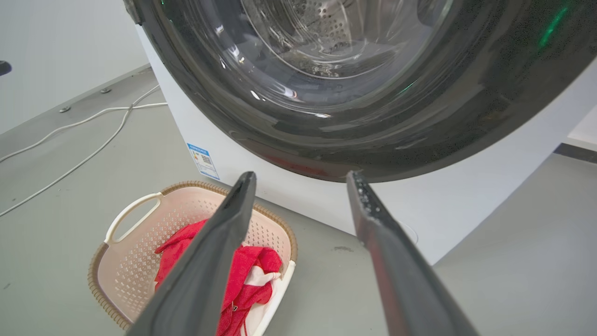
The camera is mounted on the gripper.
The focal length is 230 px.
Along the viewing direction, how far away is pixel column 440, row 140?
8.9 in
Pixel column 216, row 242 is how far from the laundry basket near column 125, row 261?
18.7 in
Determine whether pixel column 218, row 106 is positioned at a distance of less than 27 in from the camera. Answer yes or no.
yes
